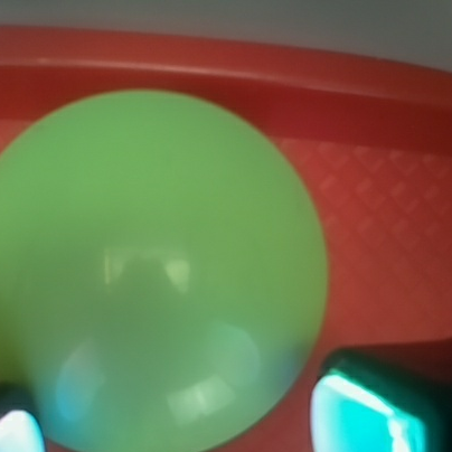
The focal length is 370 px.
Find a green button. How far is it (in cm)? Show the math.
Position in the image: (139, 256)
Edge pixels: (10, 145), (277, 403)
Apparent size = sqrt((277 - 10)**2 + (403 - 145)**2) = 371 px
True size ~ 6.9 cm
Distance from the camera = focal length * true size / apparent size = 370 * 6.9 / 371 = 6.9 cm
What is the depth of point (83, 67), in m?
0.088
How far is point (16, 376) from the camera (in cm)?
6.3
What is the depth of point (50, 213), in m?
0.066
